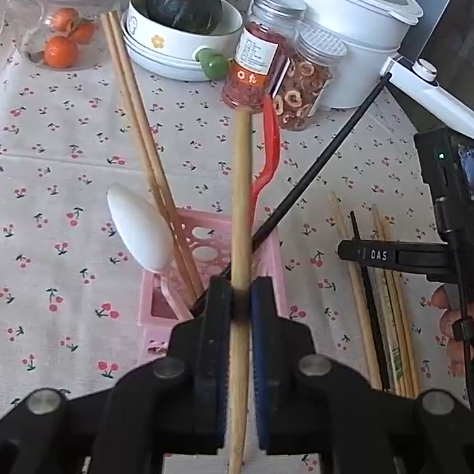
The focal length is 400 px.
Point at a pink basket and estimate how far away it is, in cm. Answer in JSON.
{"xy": [208, 232], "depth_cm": 23.7}
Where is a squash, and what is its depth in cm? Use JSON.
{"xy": [183, 3], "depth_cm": 43.3}
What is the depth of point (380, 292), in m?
0.351
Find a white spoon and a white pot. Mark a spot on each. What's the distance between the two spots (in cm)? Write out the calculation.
White spoon: at (139, 223), depth ≈ 17.9 cm
White pot: at (352, 0), depth ≈ 40.5 cm
Difference in the image plane ≈ 28.8 cm
Depth difference = 40.5 - 17.9 = 22.6 cm
Total distance = √(difference in the image plane² + depth difference²) = √(28.8² + 22.6²) = 36.6 cm
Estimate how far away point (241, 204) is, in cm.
13.8
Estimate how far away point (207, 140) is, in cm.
42.6
